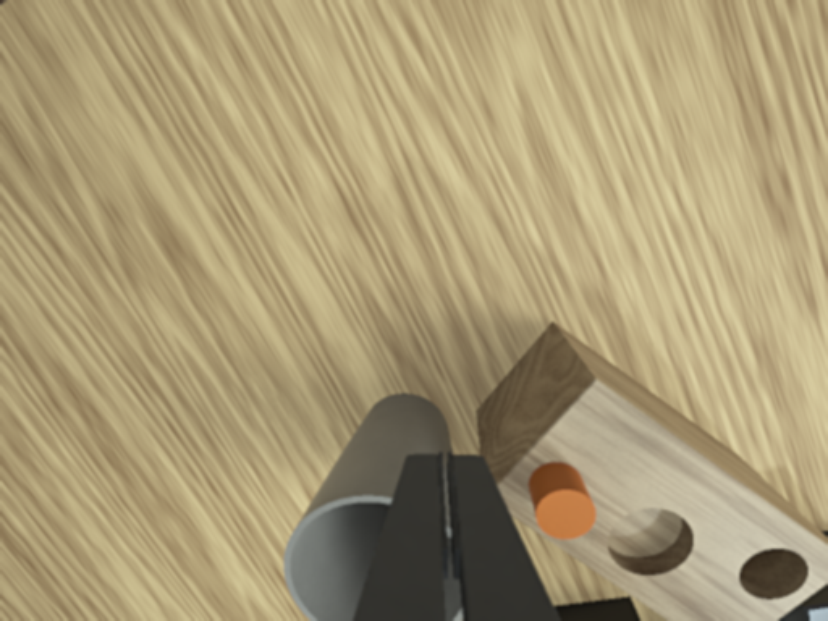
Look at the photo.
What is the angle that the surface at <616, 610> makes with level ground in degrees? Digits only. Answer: 90
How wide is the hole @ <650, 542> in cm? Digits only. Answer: 2.8
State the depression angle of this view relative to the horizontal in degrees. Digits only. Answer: 74
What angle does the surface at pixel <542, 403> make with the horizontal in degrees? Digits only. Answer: 90
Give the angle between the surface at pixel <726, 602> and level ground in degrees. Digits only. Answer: 0
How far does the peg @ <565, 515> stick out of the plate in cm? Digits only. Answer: 1.4
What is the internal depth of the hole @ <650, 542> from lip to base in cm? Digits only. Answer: 0.8
